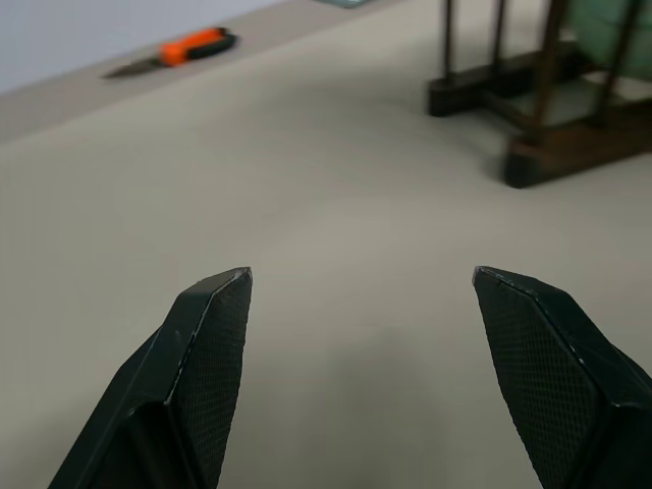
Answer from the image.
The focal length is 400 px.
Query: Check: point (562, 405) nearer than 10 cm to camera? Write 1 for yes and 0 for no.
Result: 1
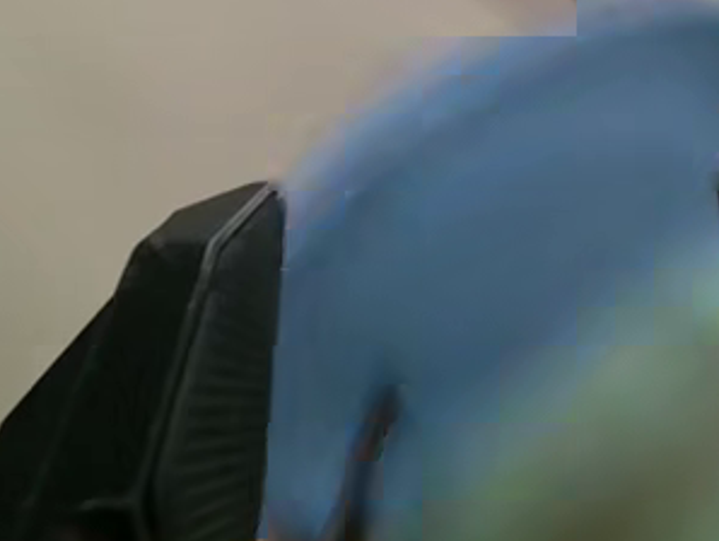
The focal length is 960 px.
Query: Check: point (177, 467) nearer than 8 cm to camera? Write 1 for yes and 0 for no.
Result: 1
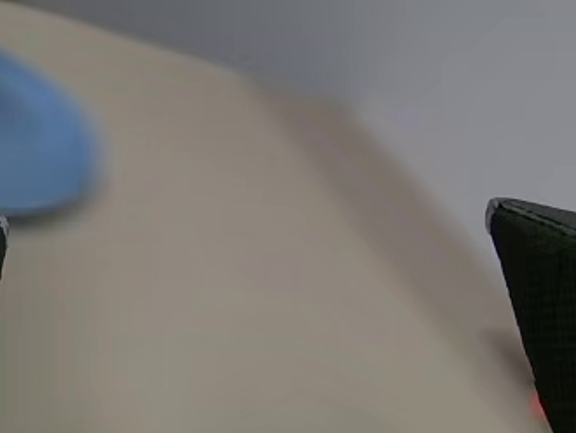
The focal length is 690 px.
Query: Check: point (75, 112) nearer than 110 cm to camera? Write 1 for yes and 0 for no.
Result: 1
